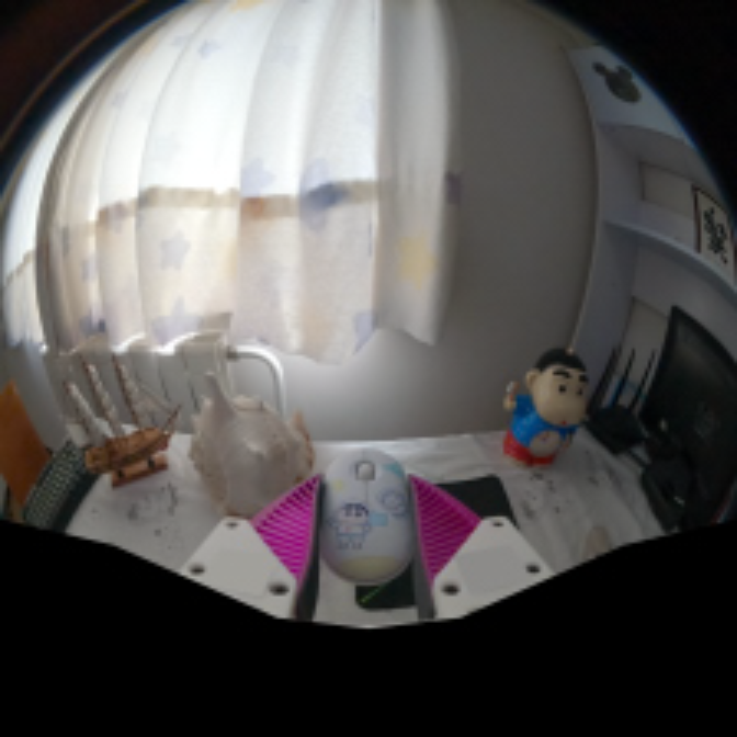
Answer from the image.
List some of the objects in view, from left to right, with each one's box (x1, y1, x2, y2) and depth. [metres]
white radiator: [43, 332, 286, 431], 0.572 m
large conch shell: [191, 372, 313, 517], 0.308 m
black mouse pad: [355, 474, 517, 612], 0.407 m
cartoon boy figurine: [503, 349, 589, 467], 0.421 m

